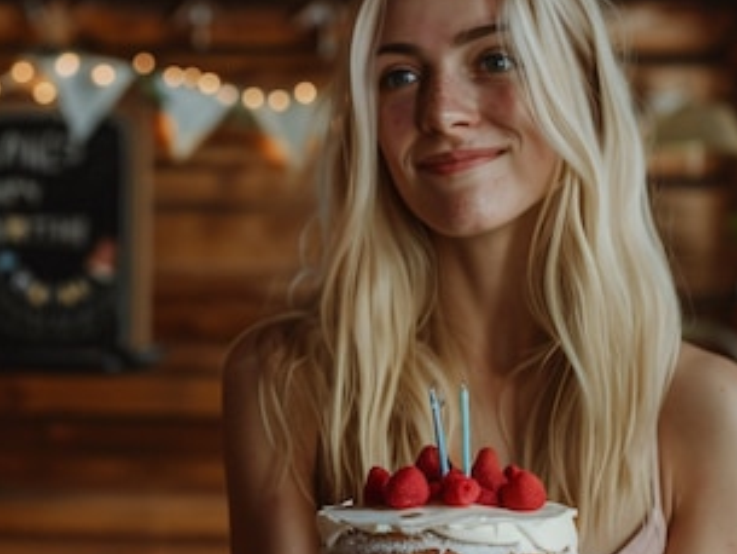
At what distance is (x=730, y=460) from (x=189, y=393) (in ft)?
11.8

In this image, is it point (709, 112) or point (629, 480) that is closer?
point (629, 480)

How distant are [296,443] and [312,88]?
147 inches

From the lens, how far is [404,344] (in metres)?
1.57

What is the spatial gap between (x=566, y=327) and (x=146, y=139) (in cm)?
382

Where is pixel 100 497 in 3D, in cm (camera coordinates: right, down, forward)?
(-87, 71, 506)

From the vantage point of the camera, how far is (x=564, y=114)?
1.46 m

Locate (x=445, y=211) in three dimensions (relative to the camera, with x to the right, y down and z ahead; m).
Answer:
(0.07, -0.06, 1.47)

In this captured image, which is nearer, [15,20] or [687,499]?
[687,499]

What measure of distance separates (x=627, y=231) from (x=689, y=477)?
246mm

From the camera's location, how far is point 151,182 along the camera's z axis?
17.1 feet

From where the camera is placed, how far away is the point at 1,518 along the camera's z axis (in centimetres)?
501

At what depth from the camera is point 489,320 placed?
1.61 meters

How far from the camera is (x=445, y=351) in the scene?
5.26 ft

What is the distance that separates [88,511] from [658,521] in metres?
3.72

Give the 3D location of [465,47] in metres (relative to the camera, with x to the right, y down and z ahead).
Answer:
(0.09, -0.21, 1.47)

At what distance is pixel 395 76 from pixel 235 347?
326 mm

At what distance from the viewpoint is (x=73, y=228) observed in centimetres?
518

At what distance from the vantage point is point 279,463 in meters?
1.53

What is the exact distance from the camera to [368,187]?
1555 mm
